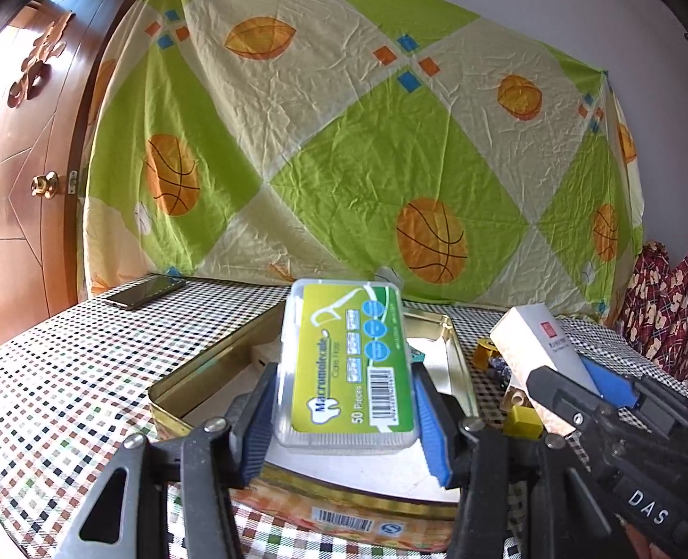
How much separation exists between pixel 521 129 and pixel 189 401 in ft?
2.349

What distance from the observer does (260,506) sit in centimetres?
11.4

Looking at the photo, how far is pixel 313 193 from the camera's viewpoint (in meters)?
0.490

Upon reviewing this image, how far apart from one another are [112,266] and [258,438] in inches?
25.08

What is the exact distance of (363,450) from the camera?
0.085 m

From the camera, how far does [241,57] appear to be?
403 mm

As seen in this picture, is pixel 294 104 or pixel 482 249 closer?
pixel 294 104

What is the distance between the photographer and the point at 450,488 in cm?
6.0

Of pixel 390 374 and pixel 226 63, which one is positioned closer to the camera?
pixel 390 374

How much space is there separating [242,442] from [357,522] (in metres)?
0.081

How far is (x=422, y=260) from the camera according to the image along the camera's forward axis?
527mm

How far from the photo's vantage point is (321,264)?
1.784ft

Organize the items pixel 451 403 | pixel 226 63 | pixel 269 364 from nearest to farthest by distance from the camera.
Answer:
pixel 451 403, pixel 269 364, pixel 226 63

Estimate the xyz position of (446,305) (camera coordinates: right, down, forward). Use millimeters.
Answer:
(212, 53, 571)

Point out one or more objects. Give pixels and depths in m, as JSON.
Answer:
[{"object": "small yellow block", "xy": [522, 421], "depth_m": 0.178}, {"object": "phone", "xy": [146, 291], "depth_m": 0.399}, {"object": "open gold tin", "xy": [197, 378], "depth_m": 0.180}, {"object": "green label", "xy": [348, 365], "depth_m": 0.103}]

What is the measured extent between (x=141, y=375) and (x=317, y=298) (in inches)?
8.29

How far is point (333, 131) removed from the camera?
0.460m

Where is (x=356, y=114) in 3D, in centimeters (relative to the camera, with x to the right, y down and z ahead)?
(2.1, -29.5, 45.3)
